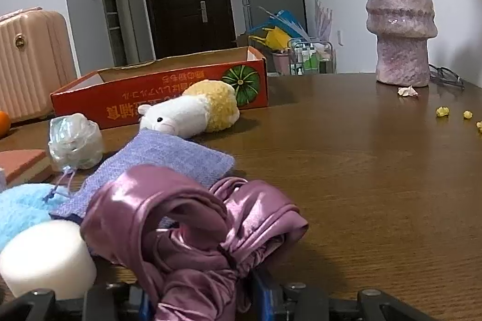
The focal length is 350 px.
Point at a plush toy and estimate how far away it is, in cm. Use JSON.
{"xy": [206, 106], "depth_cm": 38.3}
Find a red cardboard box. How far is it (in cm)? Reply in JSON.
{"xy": [109, 95], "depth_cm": 48.0}
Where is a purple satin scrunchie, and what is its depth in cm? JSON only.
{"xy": [191, 267], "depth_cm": 11.2}
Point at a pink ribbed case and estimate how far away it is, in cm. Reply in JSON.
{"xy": [11, 64], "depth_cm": 60.2}
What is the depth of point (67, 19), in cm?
251.4
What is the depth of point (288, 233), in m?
0.126
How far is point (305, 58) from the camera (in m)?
1.862
